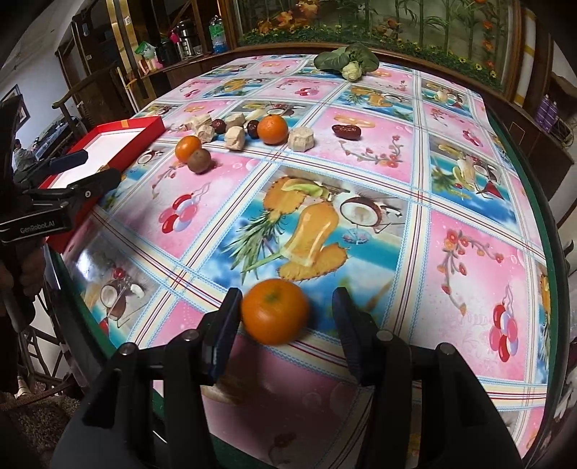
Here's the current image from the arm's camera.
(1) Seen from the camera, which is farther off, the surface at x=255, y=419 or the surface at x=294, y=114? Reply in plain English.
Solution: I think the surface at x=294, y=114.
(2) Seen from the camera, which is farther off, the surface at x=391, y=182 or the surface at x=139, y=274? Reply in plain English.
Solution: I think the surface at x=391, y=182.
(3) Seen from the camera, which is farther off, the surface at x=136, y=327 or the surface at x=188, y=232? Reply in plain English.
Solution: I think the surface at x=188, y=232.
